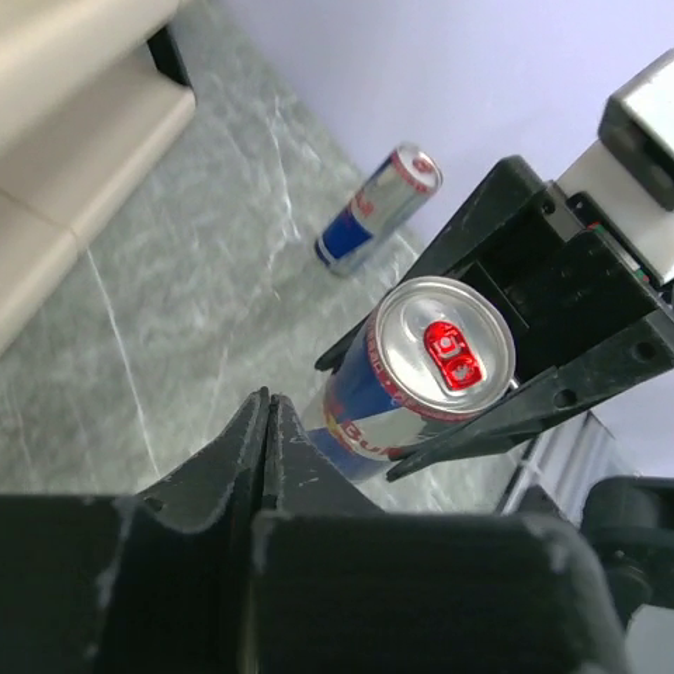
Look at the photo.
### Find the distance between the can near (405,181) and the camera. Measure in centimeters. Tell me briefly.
Seen from the camera, the can near (405,181) lies at a depth of 46.4 cm.

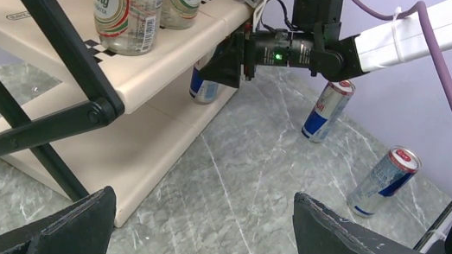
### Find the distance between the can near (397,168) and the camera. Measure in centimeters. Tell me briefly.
Seen from the camera, the can near (397,168) lies at a depth of 51.5 cm.

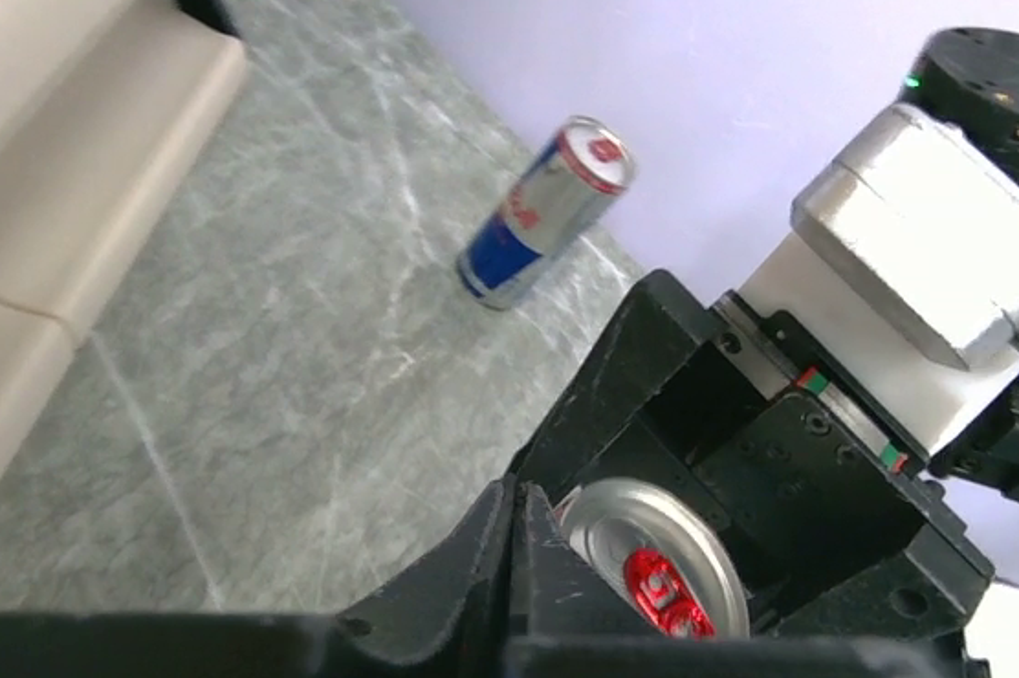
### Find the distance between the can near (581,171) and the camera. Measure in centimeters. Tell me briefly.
Seen from the camera, the can near (581,171) lies at a depth of 40.4 cm.

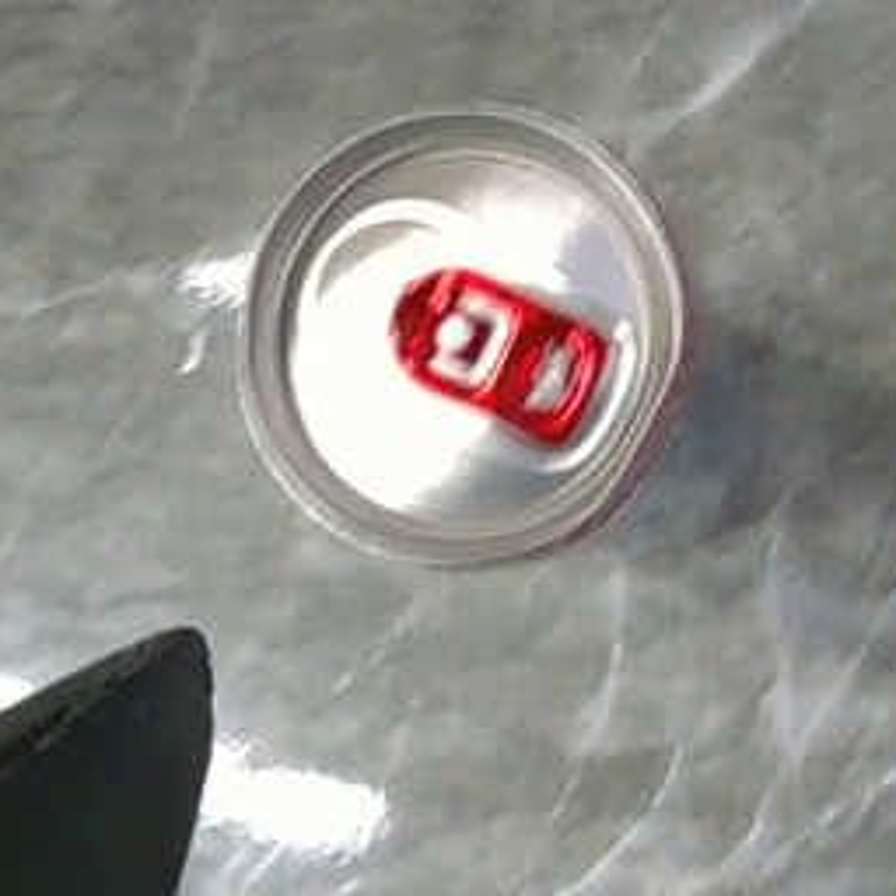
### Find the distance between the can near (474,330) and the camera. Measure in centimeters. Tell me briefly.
Seen from the camera, the can near (474,330) lies at a depth of 15.3 cm.

